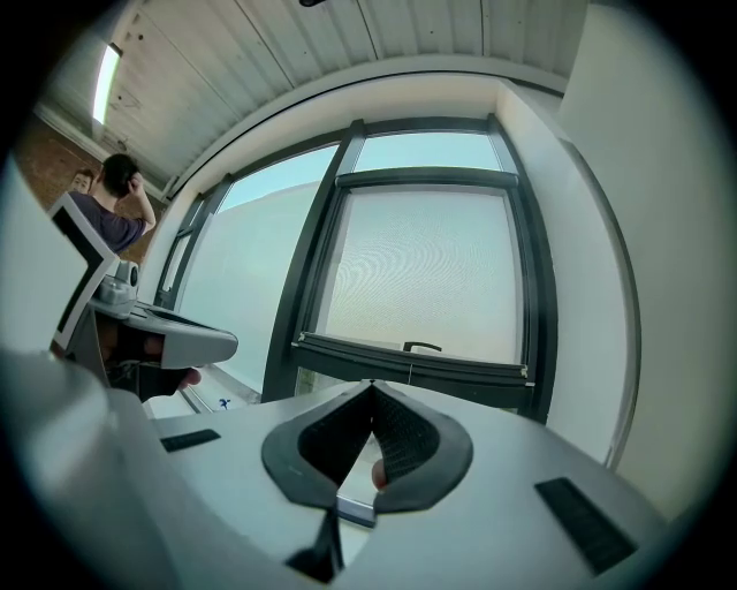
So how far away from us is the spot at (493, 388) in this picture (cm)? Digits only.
42.4
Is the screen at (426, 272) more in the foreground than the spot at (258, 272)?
Yes
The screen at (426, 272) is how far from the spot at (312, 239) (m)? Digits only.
0.483
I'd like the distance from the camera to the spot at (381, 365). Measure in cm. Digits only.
52.4
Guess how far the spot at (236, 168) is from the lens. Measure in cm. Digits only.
139.7
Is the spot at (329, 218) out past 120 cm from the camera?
No
